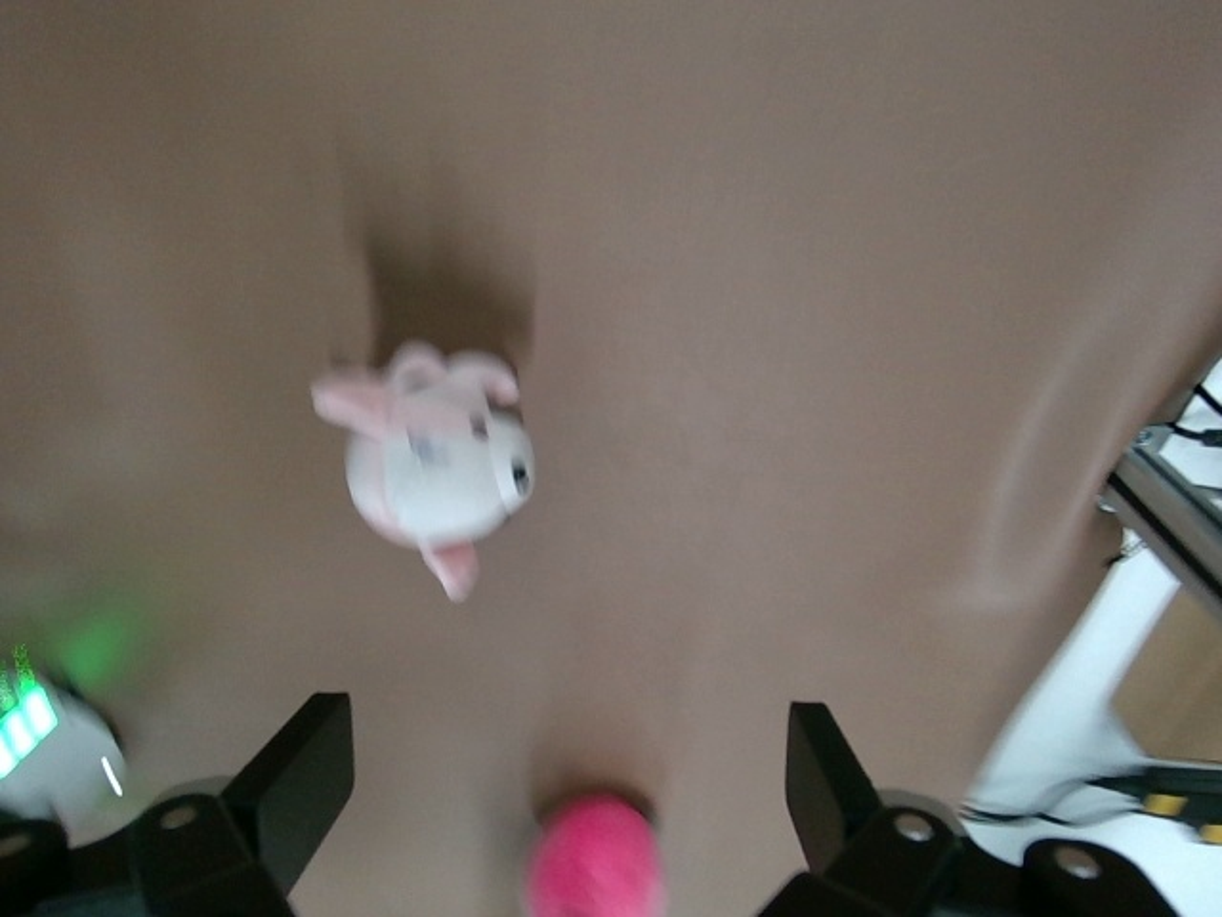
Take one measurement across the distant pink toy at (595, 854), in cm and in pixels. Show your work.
Actual span ≈ 13.8 cm
Endpoints: (533, 854), (659, 854)
Span in pixels = 659 - 533 = 126 px
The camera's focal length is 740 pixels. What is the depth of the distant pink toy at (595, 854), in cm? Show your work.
Distance = focal length · actual span / span in pixels = 740 · 13.8 / 126 = 81.0 cm
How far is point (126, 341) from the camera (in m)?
0.57
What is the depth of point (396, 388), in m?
0.47
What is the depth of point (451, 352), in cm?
55.4
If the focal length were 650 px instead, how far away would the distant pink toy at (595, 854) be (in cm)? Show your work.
Distance = focal length · actual span / span in pixels = 650 · 13.8 / 126 = 71.2 cm
